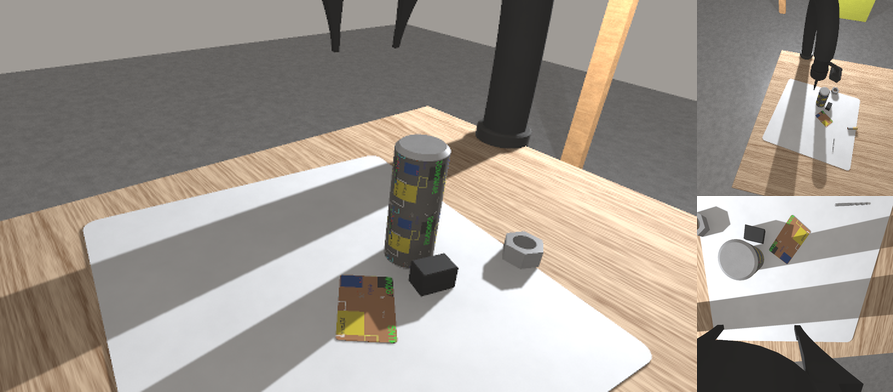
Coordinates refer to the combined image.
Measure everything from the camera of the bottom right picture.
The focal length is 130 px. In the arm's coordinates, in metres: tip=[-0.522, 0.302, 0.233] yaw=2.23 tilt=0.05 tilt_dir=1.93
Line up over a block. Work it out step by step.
Block: at (754, 234)
Where the gripper would land: (768, 281)
Offset right in the picture ≈ -0.024 m
Offset up in the picture ≈ 0.100 m
Picture right, in the arm's axes = (cos(yaw), sin(yaw)) = (cos(2.23), sin(2.23)) = (-0.612, 0.790)
Picture up, in the arm's axes = (-sin(yaw), cos(yaw)) = (-0.790, -0.612)
Move = offset right · picture right + offset up · picture up = -0.024 · (-0.612, 0.790) + 0.100 · (-0.790, -0.612) = (-0.064, -0.080) m
Goal = tip + move = (-0.522, 0.302) + (-0.064, -0.080) = (-0.586, 0.222) m
Distance to move = √((-0.064)² + (-0.080)²) = 0.102 m
Lined up before the move (within 0.02 m)? 0.102 ≥ 0.02, so no
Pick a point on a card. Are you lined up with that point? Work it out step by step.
Card: at (789, 239)
Where the gripper would land: (768, 281)
Offset right in the picture ≈ 0.050 m
Offset up in the picture ≈ 0.093 m
Picture right, in the arm's axes = (cos(yaw), sin(yaw)) = (cos(2.23), sin(2.23)) = (-0.612, 0.790)
Picture up, in the arm's axes = (-sin(yaw), cos(yaw)) = (-0.790, -0.612)
Move = offset right · picture right + offset up · picture up = 0.050 · (-0.612, 0.790) + 0.093 · (-0.790, -0.612) = (-0.104, -0.017) m
Goal = tip + move = (-0.522, 0.302) + (-0.104, -0.017) = (-0.626, 0.285) m
Distance to move = √((-0.104)² + (-0.017)²) = 0.105 m
Lined up (within 0.02 m)? 0.105 ≥ 0.02, so no
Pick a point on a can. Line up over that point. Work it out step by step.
Can: at (739, 259)
Where the gripper would land: (768, 281)
Offset right in the picture ≈ -0.030 m
Offset up in the picture ≈ 0.054 m
Picture right, in the arm's axes = (cos(yaw), sin(yaw)) = (cos(2.23), sin(2.23)) = (-0.612, 0.790)
Picture up, in the arm's axes = (-sin(yaw), cos(yaw)) = (-0.790, -0.612)
Move = offset right · picture right + offset up · picture up = -0.030 · (-0.612, 0.790) + 0.054 · (-0.790, -0.612) = (-0.024, -0.057) m
Goal = tip + move = (-0.522, 0.302) + (-0.024, -0.057) = (-0.546, 0.245) m
Distance to move = √((-0.024)² + (-0.057)²) = 0.062 m
Lined up before the move (within 0.02 m)? 0.062 ≥ 0.02, so no
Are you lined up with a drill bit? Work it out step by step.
Drill bit: at (849, 204)
Where the gripper would land: (768, 281)
Offset right in the picture ≈ 0.171 m
Offset up in the picture ≈ 0.161 m
Picture right, in the arm's axes = (cos(yaw), sin(yaw)) = (cos(2.23), sin(2.23)) = (-0.612, 0.790)
Picture up, in the arm's axes = (-sin(yaw), cos(yaw)) = (-0.790, -0.612)
Move = offset right · picture right + offset up · picture up = 0.171 · (-0.612, 0.790) + 0.161 · (-0.790, -0.612) = (-0.232, 0.037) m
Goal = tip + move = (-0.522, 0.302) + (-0.232, 0.037) = (-0.754, 0.339) m
Distance to move = √((-0.232)² + 0.037²) = 0.235 m
Lined up (within 0.02 m)? 0.235 ≥ 0.02, so no
